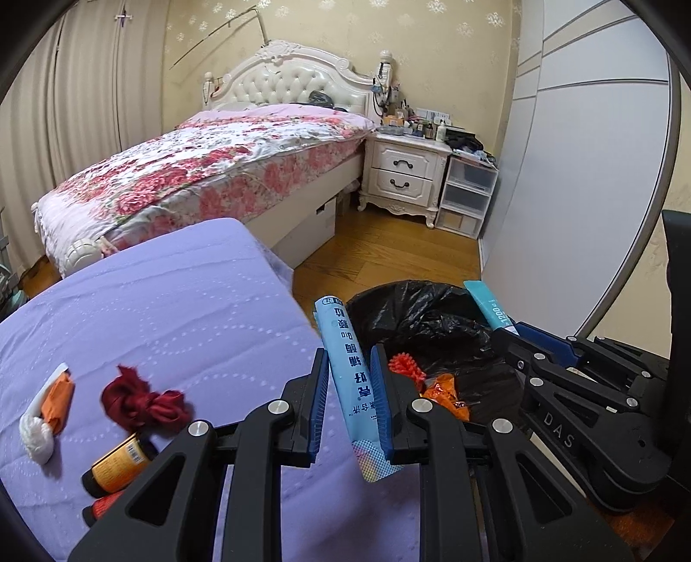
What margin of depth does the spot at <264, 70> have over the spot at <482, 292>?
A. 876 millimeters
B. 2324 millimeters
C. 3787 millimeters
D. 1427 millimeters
D

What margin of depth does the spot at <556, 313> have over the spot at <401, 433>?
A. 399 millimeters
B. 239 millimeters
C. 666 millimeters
A

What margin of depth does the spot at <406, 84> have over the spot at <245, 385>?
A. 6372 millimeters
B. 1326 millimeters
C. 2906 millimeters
B

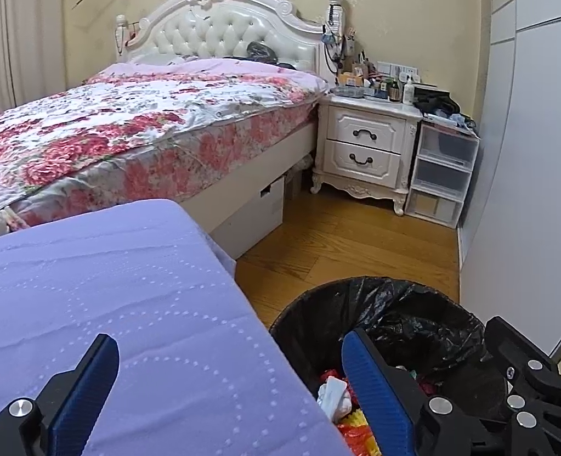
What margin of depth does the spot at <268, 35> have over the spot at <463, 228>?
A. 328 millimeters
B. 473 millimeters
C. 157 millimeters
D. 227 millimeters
A

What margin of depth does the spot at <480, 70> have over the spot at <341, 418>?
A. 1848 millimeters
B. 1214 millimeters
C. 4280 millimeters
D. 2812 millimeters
B

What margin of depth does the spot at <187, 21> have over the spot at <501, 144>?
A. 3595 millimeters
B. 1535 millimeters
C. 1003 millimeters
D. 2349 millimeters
C

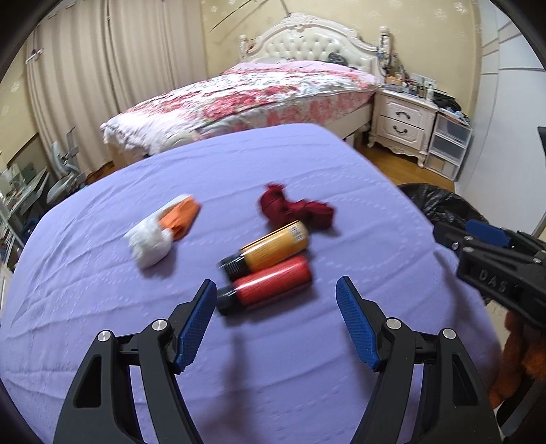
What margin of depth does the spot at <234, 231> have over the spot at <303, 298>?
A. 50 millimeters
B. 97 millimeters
A

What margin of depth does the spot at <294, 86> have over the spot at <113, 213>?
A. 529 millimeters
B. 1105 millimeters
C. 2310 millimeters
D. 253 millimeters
A

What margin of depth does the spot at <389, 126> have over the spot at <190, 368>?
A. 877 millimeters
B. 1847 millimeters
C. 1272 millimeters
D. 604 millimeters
C

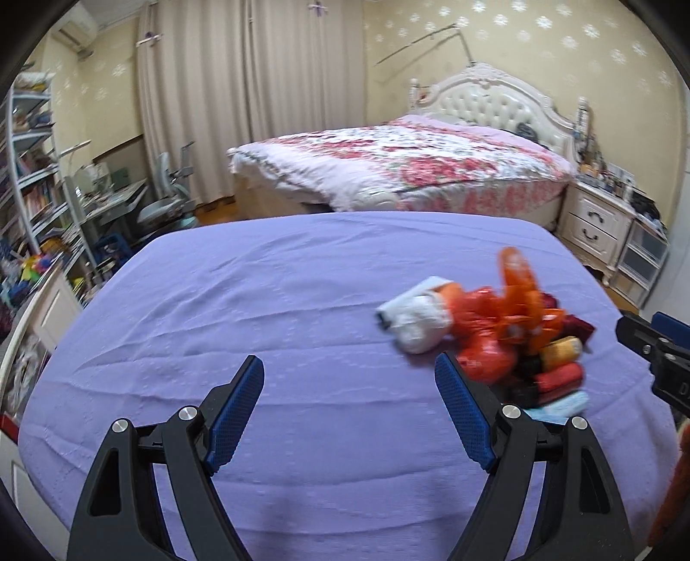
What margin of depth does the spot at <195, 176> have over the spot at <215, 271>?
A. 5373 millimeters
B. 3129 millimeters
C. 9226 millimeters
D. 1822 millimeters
D

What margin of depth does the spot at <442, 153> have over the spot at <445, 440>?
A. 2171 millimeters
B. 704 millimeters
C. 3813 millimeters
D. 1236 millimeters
B

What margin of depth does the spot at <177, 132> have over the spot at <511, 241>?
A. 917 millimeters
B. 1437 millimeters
B

